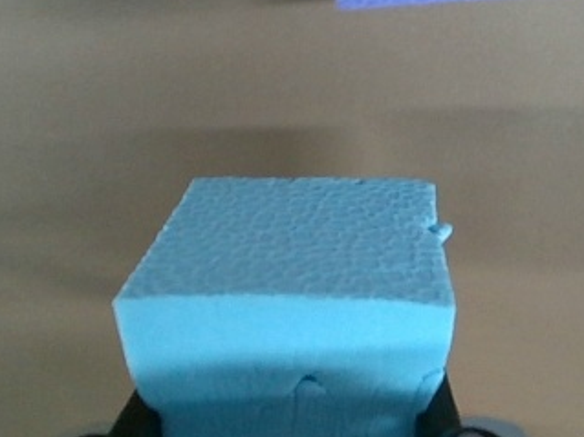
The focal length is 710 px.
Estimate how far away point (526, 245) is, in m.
0.263
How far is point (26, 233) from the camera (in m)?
0.269
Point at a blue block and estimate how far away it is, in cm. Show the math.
Position in the image: (286, 313)
Edge pixels: (130, 371), (443, 371)
Size in pixels = 443 - 130 = 313 px
Real size: about 5.5 cm
Distance from the camera = focal length * real size / size in pixels = 710 * 5.5 / 313 = 12.5 cm
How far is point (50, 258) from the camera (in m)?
0.273
